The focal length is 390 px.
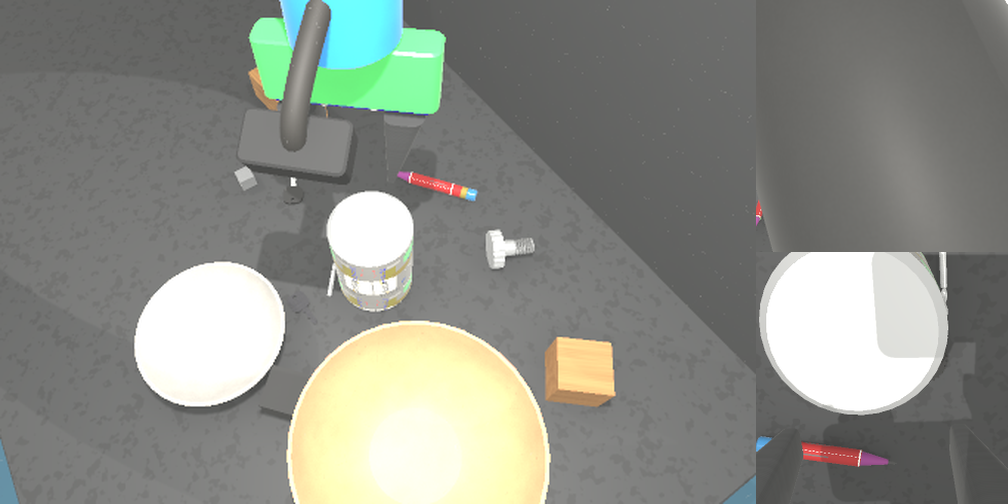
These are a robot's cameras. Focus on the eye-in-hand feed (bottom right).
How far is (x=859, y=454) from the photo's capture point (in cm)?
29.2

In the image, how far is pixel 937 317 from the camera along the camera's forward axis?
147mm

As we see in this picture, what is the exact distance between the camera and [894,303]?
0.481 feet

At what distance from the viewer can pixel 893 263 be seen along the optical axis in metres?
0.141

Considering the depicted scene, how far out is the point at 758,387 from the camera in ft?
0.938
